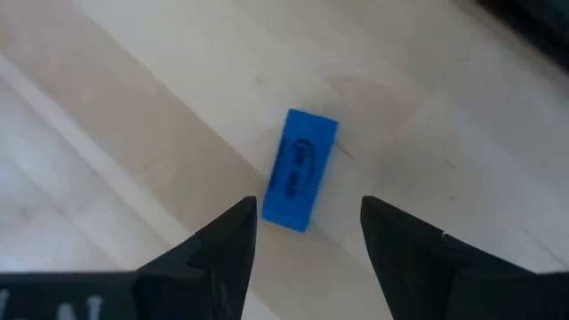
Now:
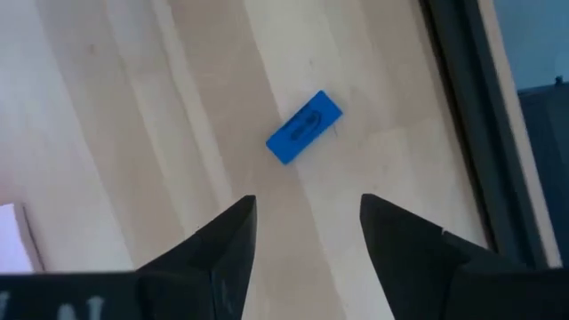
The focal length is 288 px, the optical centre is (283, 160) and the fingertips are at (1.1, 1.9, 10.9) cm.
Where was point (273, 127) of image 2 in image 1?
[260, 193]
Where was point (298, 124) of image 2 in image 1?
[287, 172]
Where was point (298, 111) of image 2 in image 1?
[277, 154]
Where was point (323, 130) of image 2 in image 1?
[324, 161]
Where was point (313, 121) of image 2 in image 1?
[304, 158]
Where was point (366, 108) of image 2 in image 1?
[368, 93]
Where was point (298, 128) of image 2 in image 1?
[290, 177]
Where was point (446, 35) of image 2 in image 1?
out of view
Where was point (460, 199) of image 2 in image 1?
out of view
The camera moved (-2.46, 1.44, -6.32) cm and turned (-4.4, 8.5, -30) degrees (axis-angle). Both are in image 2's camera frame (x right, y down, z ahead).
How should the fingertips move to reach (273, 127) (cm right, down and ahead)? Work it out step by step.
Match in image 1: (260, 193)
Lens distortion: small
Corrected for the turn = (260, 193) rotated by (4.4, -8.5, 30) degrees = (210, 145)
Parallax in x = 210 - 273 = -63 px
Pixels from centre = 210 - 283 = -73 px
Depth = (focal length * move right - pixels from centre * move ahead) / parallax = (288 * (-2.46) - (-73) * (-6.32)) / (-63) = (-708.48 - 461.36) / (-63) = -1169.84 / (-63) = 18.6 cm
Right of the camera = (x - centre x) * depth / focal length = (273 - 283) * 18.6 / 288 = -0.6 cm
Down from the camera = (y - centre y) * depth / focal length = (127 - 160) * 18.6 / 288 = -2.1 cm
From the fingertips = (right, down, depth) - fingertips = (-0.6, -2.1, 18.6) - (1.1, 1.9, 10.9) = (-1.7, -4.0, 7.7) cm
Between the fingers? no
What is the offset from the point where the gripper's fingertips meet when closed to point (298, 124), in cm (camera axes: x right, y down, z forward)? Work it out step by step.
Match in image 1: (287, 172)
Lens distortion: small
Corrected for the turn = (287, 172) rotated by (4.4, -8.5, 30) degrees = (245, 140)
Parallax in x = 245 - 298 = -53 px
Pixels from centre = 245 - 283 = -38 px
Depth = (focal length * move right - pixels from centre * move ahead) / parallax = (288 * (-2.46) - (-38) * (-6.32)) / (-53) = (-708.48 - 240.16) / (-53) = -948.64 / (-53) = 17.9 cm
Right of the camera = (x - centre x) * depth / focal length = (298 - 283) * 17.9 / 288 = 0.9 cm
Down from the camera = (y - centre y) * depth / focal length = (124 - 160) * 17.9 / 288 = -2.2 cm
From the fingertips = (right, down, depth) - fingertips = (0.9, -2.2, 17.9) - (1.1, 1.9, 10.9) = (-0.2, -4.1, 7.0) cm
Between the fingers? no
